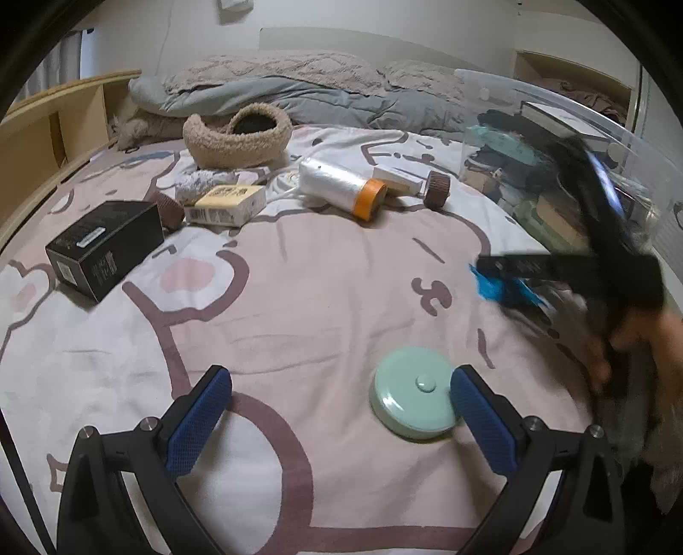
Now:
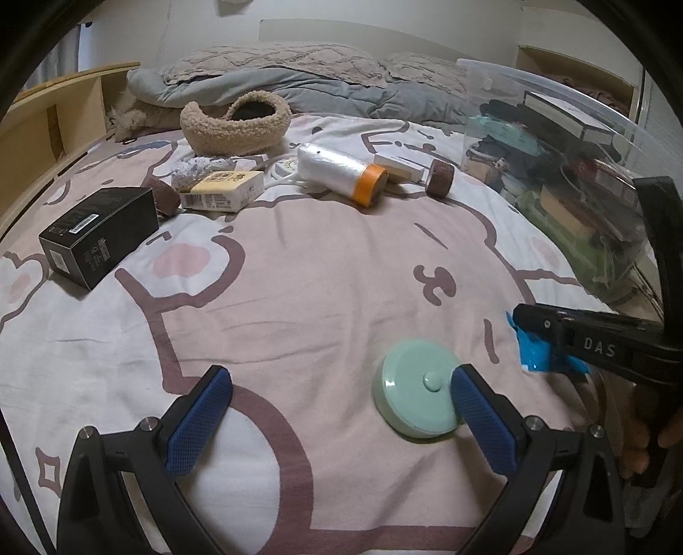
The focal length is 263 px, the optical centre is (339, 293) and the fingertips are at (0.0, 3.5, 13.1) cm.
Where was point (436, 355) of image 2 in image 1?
[433, 360]
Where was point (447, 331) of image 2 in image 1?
[443, 340]
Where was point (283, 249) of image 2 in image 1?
[285, 263]
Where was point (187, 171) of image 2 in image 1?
[190, 184]
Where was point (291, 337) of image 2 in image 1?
[293, 349]
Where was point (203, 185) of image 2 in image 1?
[207, 199]
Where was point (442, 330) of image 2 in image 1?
[438, 339]
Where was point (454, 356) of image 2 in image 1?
[450, 362]
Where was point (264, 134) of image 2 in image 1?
[265, 148]
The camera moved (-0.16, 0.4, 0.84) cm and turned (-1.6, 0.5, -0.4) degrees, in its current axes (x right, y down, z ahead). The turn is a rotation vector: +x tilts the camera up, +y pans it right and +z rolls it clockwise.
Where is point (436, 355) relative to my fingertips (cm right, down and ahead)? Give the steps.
In image 1: (433, 360)
Lens distortion: small
With the camera's turn undone = (433, 360) rotated by (1.6, -0.5, 0.4) degrees = (429, 353)
Disparity in x = 429 - 436 = -7 px, too small to triangulate
Depth by eye ≈ 11.9 cm
Right of the camera ≈ 4.8 cm
Down from the camera ≈ 3.1 cm
From the fingertips = (right, down, depth) - fingertips = (4.8, 3.1, 11.9) - (0.0, 3.5, 13.1) = (4.8, -0.4, -1.2) cm
Between the fingers? maybe
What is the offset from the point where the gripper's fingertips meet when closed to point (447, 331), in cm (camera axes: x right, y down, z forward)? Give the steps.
In image 1: (443, 340)
Lens distortion: small
With the camera's turn undone = (443, 340) rotated by (1.6, -0.5, 0.4) degrees = (440, 333)
Disparity in x = 440 - 447 = -7 px, too small to triangulate
Depth by eye ≈ 14.0 cm
Right of the camera ≈ 6.2 cm
Down from the camera ≈ 2.2 cm
From the fingertips = (right, down, depth) - fingertips = (6.2, 2.2, 14.0) - (0.0, 3.5, 13.1) = (6.2, -1.3, 0.9) cm
Between the fingers? no
